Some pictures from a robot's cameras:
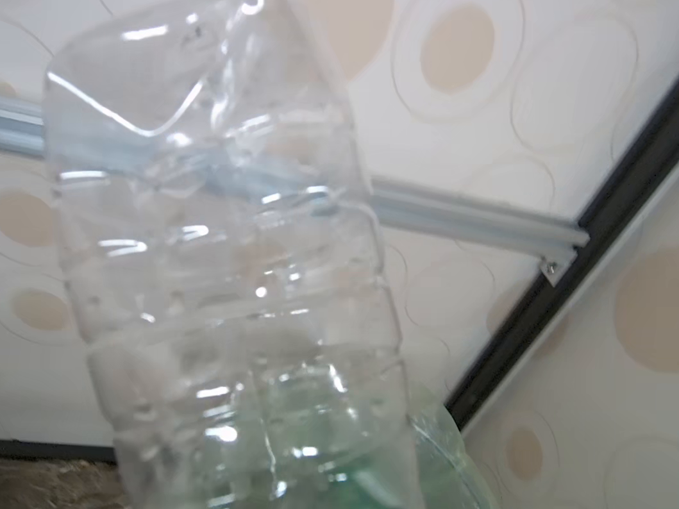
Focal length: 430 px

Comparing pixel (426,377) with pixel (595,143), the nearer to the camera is pixel (595,143).
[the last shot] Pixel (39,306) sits forty-four centimetres from the camera.
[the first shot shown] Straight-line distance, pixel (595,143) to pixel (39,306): fifty-eight centimetres.
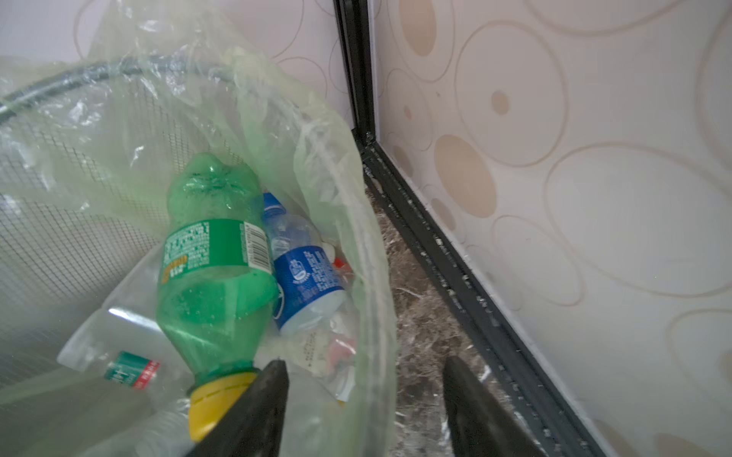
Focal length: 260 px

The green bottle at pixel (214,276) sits thirteen centimetres from the camera.
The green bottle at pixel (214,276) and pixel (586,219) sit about twenty-five centimetres from each other.
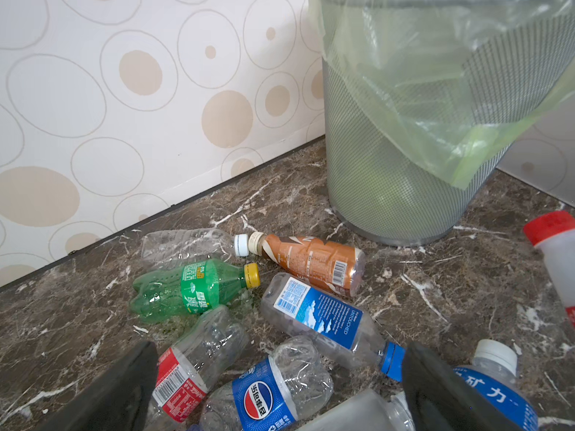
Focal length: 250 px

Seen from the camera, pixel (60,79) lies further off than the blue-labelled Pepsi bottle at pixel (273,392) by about ten centimetres.
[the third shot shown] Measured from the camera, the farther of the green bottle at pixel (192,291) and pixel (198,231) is pixel (198,231).
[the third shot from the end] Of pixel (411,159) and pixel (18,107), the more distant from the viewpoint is pixel (411,159).
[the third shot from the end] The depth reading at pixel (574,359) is forty-eight centimetres.
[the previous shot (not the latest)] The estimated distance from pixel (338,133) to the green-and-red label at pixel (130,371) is twenty-three centimetres.
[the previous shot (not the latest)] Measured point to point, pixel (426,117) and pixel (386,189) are fifteen centimetres apart.
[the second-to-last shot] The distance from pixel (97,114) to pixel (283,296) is fifteen centimetres.
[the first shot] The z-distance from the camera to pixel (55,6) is thirty centimetres.
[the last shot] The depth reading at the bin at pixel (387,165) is twenty-nine centimetres.
